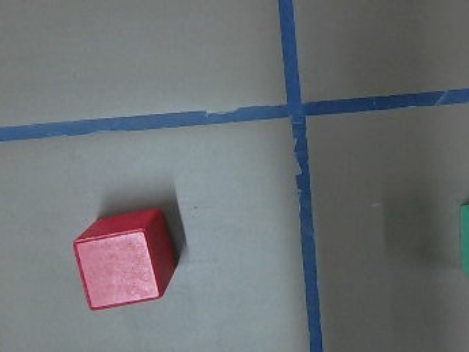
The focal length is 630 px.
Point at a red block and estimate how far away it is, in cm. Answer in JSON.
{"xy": [125, 253], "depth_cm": 40.3}
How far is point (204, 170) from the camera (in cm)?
45.1
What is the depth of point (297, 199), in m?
0.456
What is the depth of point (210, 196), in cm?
45.4
